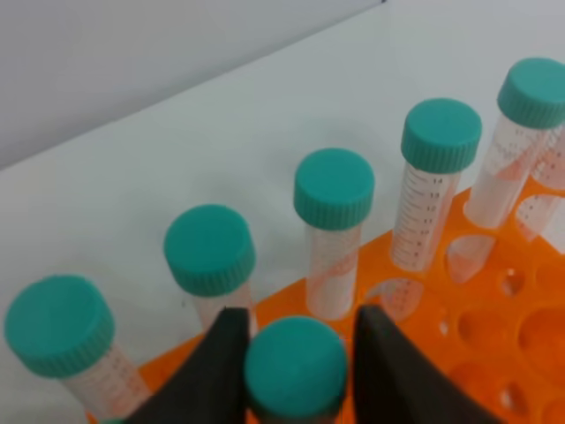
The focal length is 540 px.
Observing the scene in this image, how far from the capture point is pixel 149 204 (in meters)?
0.300

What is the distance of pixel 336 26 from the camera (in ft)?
1.268

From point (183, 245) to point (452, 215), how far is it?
0.338 ft

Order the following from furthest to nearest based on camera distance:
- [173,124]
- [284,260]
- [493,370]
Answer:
[173,124]
[284,260]
[493,370]

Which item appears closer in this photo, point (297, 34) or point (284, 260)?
point (284, 260)

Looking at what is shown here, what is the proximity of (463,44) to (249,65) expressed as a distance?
0.473 ft

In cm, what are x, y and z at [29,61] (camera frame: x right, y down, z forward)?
(-13.3, -7.8, 28.7)

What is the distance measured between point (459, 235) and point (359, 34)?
233 millimetres

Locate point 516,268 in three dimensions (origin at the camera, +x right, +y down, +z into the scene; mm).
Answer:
(83, 21, 193)

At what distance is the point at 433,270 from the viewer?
179 mm

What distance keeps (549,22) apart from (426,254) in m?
0.282

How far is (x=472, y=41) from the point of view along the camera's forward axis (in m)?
0.365

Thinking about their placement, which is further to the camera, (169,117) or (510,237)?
(169,117)

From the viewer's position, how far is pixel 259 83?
0.353 metres

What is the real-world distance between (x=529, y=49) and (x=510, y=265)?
0.220m

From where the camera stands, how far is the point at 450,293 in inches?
7.04

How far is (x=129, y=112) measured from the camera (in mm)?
346

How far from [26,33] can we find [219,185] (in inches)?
4.90

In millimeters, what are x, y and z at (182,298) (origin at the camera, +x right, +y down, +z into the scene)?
(-49, 44, 267)

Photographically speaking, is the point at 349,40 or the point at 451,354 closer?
the point at 451,354

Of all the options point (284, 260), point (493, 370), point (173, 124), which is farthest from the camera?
point (173, 124)

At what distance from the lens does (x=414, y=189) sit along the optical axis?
0.479 ft

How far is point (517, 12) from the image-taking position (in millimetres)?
380
